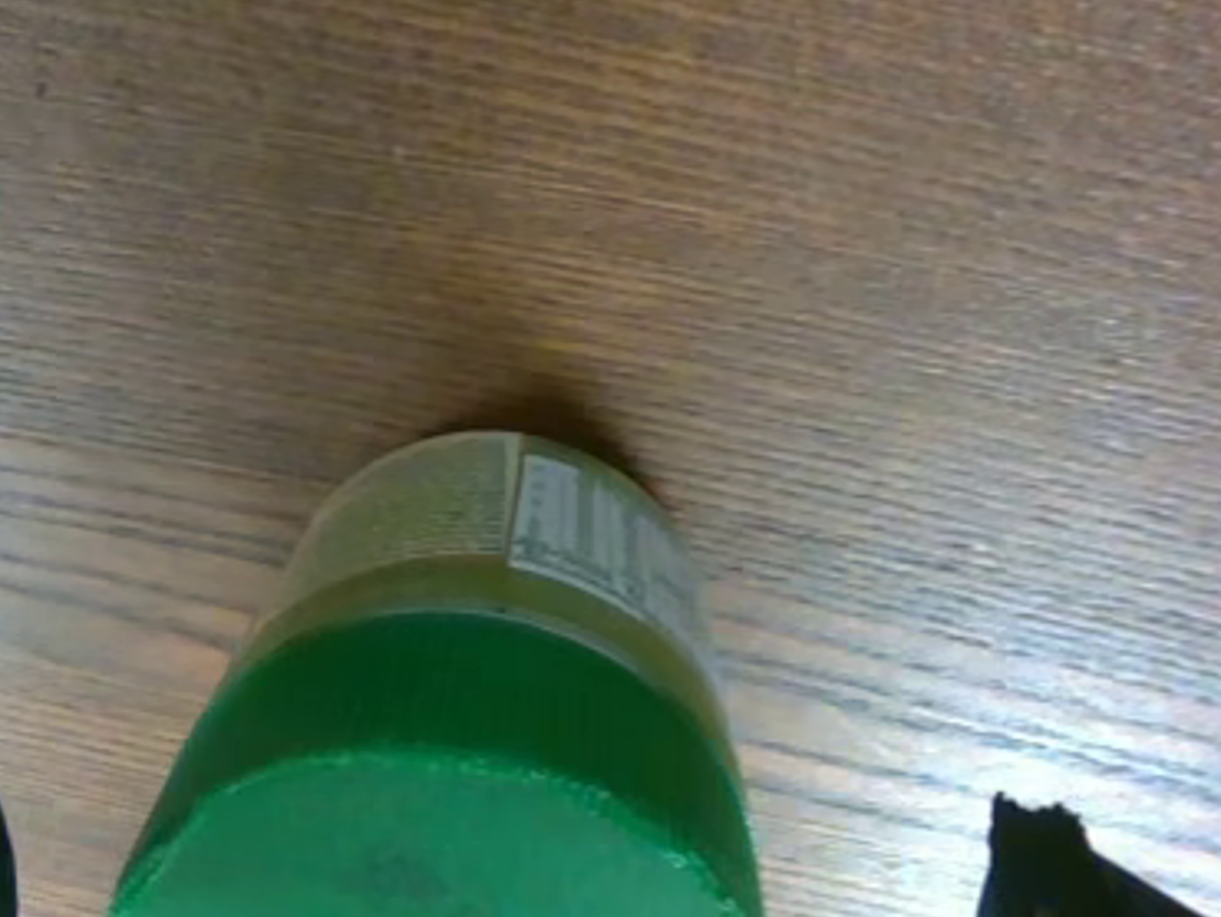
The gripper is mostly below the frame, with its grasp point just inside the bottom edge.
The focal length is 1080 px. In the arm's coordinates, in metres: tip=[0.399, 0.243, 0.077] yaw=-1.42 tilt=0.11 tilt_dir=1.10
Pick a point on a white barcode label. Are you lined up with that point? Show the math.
White barcode label: pixel (592, 539)
Where the gripper would land: (467, 878)
Offset right in the picture ≈ 0.011 m
Offset up in the picture ≈ 0.013 m
Picture right, in the arm's axes = (cos(yaw), sin(yaw)) = (cos(-1.42), sin(-1.42)) = (0.150, -0.989)
Picture up, in the arm's axes = (-sin(yaw), cos(yaw)) = (0.989, 0.150)
Move = offset right * picture right + offset up * picture up = 0.011 * (0.150, -0.989) + 0.013 * (0.989, 0.150) = (0.015, -0.009) m
Target = tip + move = (0.399, 0.243) + (0.015, -0.009) = (0.414, 0.234) m
Distance to move = sqrt(0.015^2 + (-0.009)^2) = 0.017 m
Lined up (within 0.02 m)? 0.017 < 0.02, so yes
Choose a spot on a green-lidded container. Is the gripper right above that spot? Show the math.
Green-lidded container: pixel (437, 898)
Where the gripper would land: (467, 878)
Offset right in the picture ≈ -0.002 m
Offset up in the picture ≈ -0.003 m
Picture right, in the arm's axes = (cos(yaw), sin(yaw)) = (cos(-1.42), sin(-1.42)) = (0.150, -0.989)
Picture up, in the arm's axes = (-sin(yaw), cos(yaw)) = (0.989, 0.150)
Move = offset right * picture right + offset up * picture up = -0.002 * (0.150, -0.989) + (-0.003) * (0.989, 0.150) = (-0.003, 0.002) m
Target = tip + move = (0.399, 0.243) + (-0.003, 0.002) = (0.396, 0.245) m
Distance to move = sqrt((-0.003)^2 + 0.002^2) = 0.004 m
Lined up (within 0.02 m)? 0.004 < 0.02, so yes
